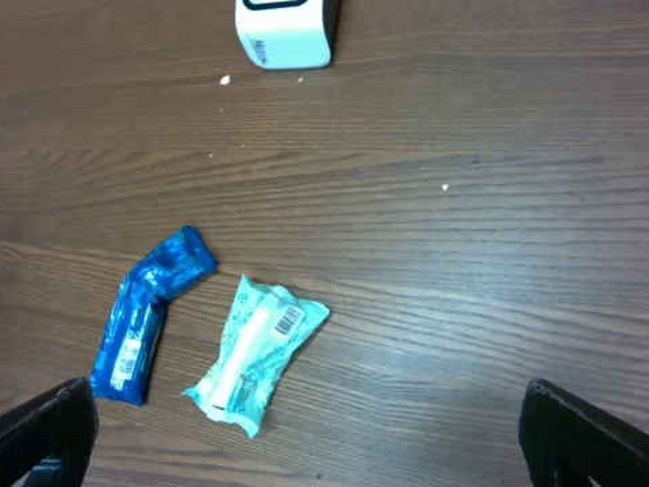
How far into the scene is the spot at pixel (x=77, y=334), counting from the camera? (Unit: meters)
0.459 m

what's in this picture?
a dark wood-grain surface with a blue wrapped item and a teal packet on it, part of a white object at the top edge, and black gripper fingers in the bottom corners.

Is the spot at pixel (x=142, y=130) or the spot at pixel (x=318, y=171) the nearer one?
The spot at pixel (x=318, y=171)

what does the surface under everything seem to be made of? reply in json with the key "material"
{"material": "wood or wood-look laminate"}

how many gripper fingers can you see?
two gripper fingers

